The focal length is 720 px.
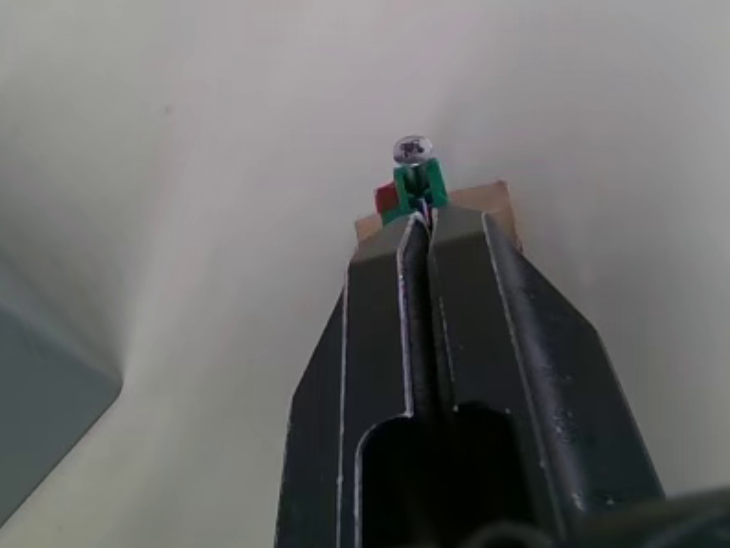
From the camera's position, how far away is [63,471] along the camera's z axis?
12.6 cm

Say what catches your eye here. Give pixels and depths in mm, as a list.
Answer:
- upright screw (416, 149): 109 mm

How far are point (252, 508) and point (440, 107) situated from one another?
0.08m

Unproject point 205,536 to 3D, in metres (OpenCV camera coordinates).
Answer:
(-0.023, 0.038, 0.108)

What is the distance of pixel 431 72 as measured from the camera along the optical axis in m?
0.14

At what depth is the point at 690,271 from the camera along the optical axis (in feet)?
0.37

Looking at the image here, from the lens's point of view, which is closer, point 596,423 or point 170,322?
point 596,423

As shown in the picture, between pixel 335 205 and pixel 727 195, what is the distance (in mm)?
68

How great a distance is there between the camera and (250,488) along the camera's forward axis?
0.11 metres

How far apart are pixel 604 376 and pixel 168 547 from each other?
7.3 cm

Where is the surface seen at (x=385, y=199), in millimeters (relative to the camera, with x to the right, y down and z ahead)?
(3, -13, 123)

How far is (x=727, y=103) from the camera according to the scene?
0.13 meters

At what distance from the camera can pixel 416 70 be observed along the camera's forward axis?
0.15 meters

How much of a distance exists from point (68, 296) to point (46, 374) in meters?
0.03

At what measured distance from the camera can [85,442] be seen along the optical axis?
128 mm

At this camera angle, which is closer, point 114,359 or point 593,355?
point 593,355

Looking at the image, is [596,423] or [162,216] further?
[162,216]

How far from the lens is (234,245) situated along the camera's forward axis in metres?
0.13
